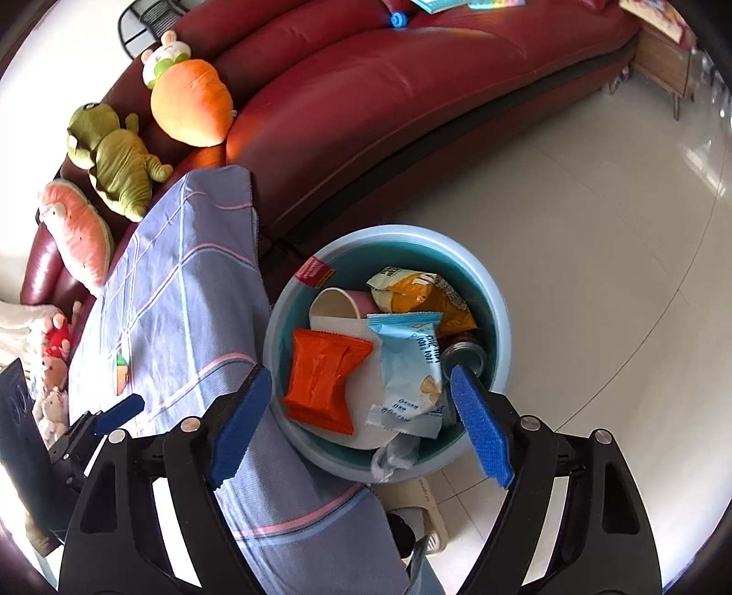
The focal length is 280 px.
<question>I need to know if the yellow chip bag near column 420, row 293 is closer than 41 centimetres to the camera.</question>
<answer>yes</answer>
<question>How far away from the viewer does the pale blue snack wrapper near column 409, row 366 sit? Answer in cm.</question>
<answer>~22.8 centimetres</answer>
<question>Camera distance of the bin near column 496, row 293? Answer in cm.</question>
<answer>~20.3 centimetres</answer>
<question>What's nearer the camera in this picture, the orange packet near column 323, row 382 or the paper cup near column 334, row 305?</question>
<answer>the orange packet</answer>
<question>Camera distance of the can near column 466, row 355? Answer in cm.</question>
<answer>~27.4 centimetres</answer>
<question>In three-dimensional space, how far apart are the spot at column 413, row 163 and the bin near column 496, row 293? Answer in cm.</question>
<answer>~44.1 centimetres</answer>
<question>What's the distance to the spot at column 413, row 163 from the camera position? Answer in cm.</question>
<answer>~54.5 centimetres</answer>
